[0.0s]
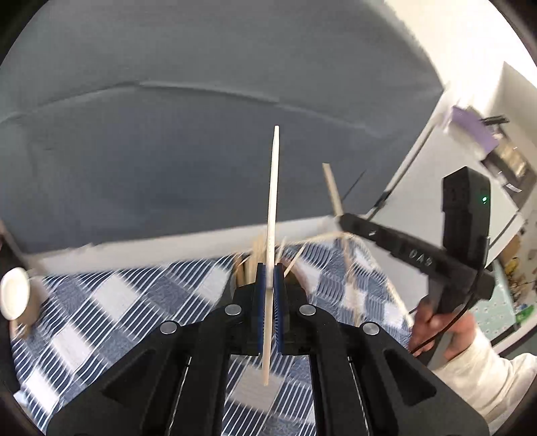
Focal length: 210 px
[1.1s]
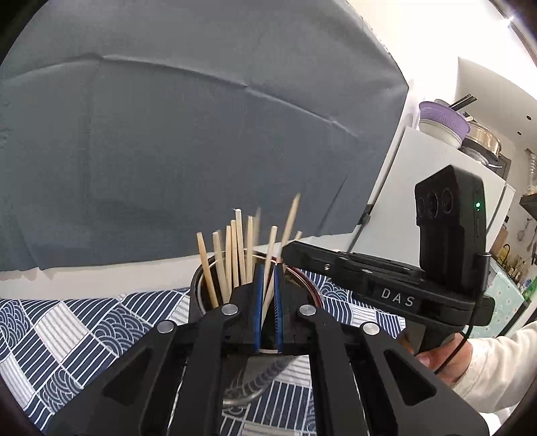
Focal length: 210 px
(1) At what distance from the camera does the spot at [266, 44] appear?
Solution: about 22.0 centimeters
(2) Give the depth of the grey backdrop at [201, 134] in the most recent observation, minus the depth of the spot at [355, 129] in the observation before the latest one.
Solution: -13.3 centimeters
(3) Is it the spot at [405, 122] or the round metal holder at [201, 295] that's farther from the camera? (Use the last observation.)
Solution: the spot at [405, 122]
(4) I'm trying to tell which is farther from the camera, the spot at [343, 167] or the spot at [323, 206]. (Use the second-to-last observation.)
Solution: the spot at [323, 206]
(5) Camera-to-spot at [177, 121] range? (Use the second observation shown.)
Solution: about 22.4 centimeters
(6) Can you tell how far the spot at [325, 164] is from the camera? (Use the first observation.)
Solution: about 41.5 centimeters
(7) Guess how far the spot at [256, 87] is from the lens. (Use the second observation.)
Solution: about 25.6 centimeters
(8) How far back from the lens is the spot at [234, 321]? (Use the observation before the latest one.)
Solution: about 7.1 centimeters
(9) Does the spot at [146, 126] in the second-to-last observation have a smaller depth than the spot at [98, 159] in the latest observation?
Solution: no
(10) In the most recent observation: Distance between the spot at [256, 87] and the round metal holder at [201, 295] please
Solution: about 27.6 centimeters
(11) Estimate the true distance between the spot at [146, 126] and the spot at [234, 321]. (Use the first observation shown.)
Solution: about 26.4 centimeters
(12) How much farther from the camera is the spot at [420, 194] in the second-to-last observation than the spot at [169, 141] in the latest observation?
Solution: 38.8 centimeters
